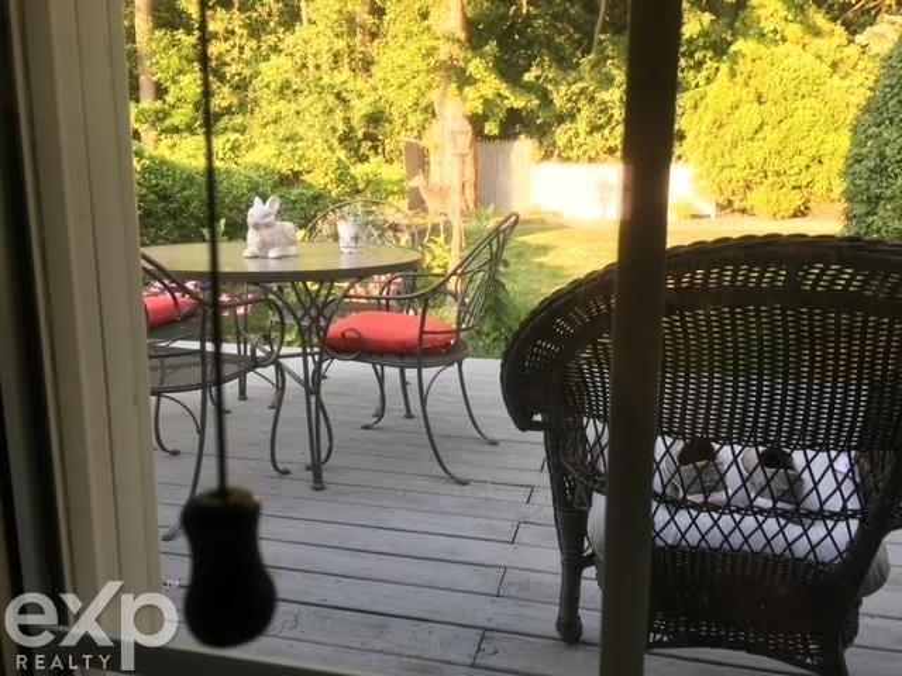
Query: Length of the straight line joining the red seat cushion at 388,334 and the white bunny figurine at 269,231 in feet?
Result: 2
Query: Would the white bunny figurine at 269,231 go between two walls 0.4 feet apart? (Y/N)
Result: N.
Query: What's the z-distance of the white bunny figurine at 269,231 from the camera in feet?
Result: 15
